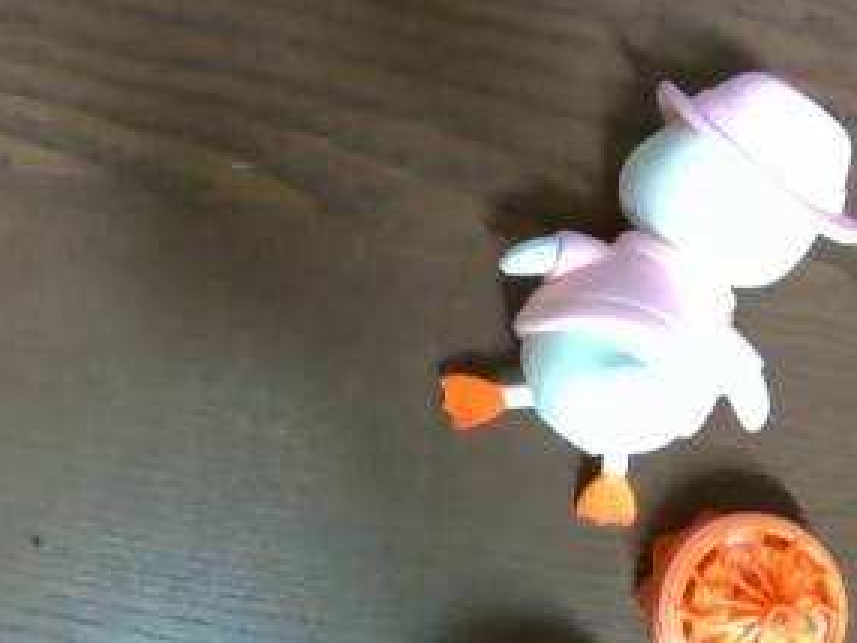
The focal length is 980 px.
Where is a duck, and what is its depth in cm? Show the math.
Pixel: (638, 353)
Opposite edges: (563, 437), (808, 99)
Size in the image = √((808 - 563)² + (437 - 99)²) = 417 px
Physical size ≈ 10.3 cm
Depth = focal length · physical size / size in the image = 980 · 10.3 / 417 = 24.2 cm
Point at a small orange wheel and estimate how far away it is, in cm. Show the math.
Pixel: (738, 596)
Opposite edges: (645, 611), (846, 611)
Size in the image = 846 - 645 = 201 px
Physical size ≈ 5.3 cm
Depth = focal length · physical size / size in the image = 980 · 5.3 / 201 = 25.8 cm
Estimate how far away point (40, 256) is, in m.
0.276
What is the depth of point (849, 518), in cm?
28.6
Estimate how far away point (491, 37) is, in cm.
28.7
